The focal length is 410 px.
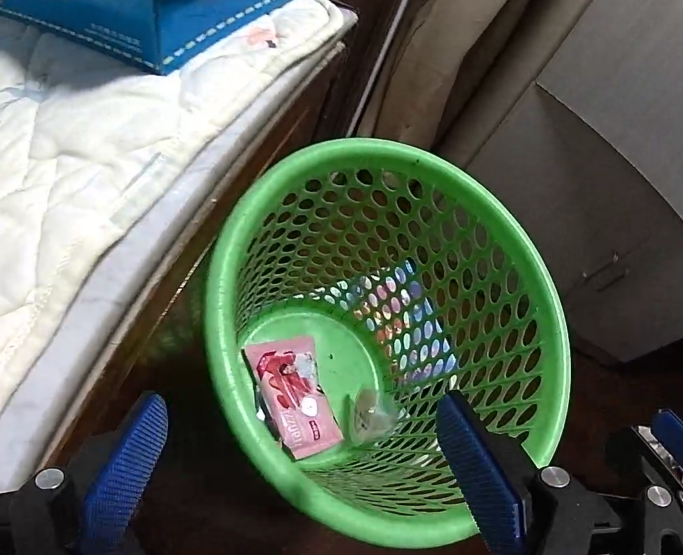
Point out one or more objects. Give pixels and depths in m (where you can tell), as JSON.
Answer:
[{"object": "green mesh waste basket", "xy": [532, 315]}, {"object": "pink wrapper", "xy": [297, 391], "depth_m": 0.423}]

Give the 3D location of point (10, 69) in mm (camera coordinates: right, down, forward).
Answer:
(-197, -131, 163)

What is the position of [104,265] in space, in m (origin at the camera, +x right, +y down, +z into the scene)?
(-0.092, -0.005, 0.141)

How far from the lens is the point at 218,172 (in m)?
0.18

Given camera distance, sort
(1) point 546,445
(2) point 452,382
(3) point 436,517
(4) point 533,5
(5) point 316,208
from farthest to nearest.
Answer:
1. (4) point 533,5
2. (2) point 452,382
3. (5) point 316,208
4. (1) point 546,445
5. (3) point 436,517

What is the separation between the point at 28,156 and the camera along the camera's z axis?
0.473ft

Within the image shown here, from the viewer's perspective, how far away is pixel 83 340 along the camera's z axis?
0.423ft

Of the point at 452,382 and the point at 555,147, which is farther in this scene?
the point at 555,147

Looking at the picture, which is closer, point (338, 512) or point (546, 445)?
point (338, 512)

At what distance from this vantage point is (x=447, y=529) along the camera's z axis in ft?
0.62

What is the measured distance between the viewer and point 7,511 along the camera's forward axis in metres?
0.05

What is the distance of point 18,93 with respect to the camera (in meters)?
0.16

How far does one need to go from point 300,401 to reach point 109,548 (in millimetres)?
364

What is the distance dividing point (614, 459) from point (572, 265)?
672 mm

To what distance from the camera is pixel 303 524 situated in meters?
0.61

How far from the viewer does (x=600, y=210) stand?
58.1 cm

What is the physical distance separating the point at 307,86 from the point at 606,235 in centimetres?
61.1

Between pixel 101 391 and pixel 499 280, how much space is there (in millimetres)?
308
